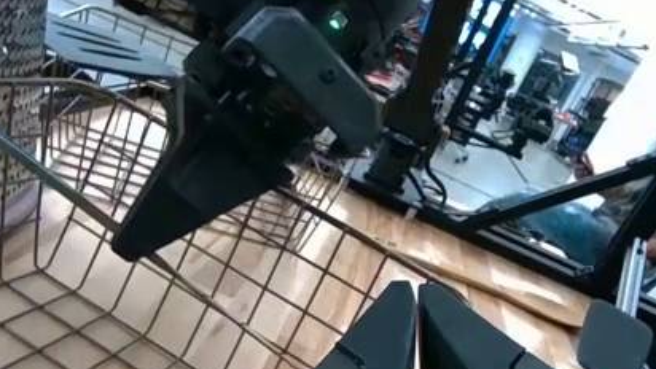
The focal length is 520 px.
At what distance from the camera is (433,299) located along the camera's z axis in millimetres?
94

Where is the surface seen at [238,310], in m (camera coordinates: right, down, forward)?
(-0.070, 0.100, 0.407)

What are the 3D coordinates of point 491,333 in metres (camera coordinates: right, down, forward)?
(0.026, 0.023, 0.078)

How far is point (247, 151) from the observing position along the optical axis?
228 millimetres

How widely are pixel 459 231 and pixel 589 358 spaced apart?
0.374m

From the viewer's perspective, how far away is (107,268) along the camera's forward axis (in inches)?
15.46

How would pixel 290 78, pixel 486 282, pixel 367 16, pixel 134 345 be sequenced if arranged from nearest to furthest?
1. pixel 290 78
2. pixel 367 16
3. pixel 134 345
4. pixel 486 282

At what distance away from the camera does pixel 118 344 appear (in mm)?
331

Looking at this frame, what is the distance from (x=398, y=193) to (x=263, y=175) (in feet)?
2.042

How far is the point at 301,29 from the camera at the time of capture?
17.2 centimetres

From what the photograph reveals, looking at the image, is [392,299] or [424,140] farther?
[424,140]

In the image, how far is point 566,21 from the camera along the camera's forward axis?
12.081ft

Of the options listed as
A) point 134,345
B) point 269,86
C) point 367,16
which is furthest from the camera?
point 134,345

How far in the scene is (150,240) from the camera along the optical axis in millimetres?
225

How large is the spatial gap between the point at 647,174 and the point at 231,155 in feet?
2.459

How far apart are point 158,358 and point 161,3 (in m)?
0.214

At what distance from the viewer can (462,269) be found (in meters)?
0.733

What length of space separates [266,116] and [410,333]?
0.524ft

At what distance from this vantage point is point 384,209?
0.819 meters

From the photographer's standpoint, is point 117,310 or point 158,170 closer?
point 158,170

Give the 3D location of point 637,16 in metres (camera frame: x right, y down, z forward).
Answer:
(2.132, -1.157, 3.455)

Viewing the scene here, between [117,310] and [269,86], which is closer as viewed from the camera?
[269,86]

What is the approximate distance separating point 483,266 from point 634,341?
274 mm
